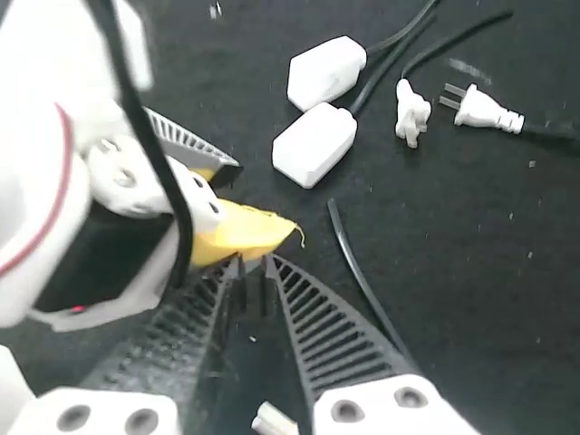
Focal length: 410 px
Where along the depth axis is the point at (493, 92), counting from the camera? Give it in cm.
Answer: 27.8 cm
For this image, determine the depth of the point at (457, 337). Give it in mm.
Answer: 204 mm
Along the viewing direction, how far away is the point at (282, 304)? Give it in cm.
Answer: 10.6 cm
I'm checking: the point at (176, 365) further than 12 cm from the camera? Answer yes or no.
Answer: No
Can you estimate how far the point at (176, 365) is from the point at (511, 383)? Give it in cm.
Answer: 17.5 cm
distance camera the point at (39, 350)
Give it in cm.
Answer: 20.6 cm
